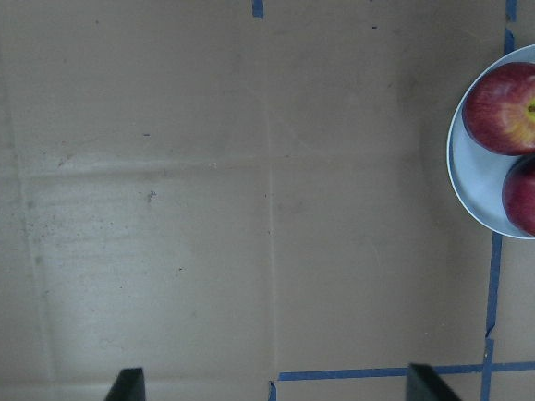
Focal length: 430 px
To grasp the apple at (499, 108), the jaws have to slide right.
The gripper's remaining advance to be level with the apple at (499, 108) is 197 mm.
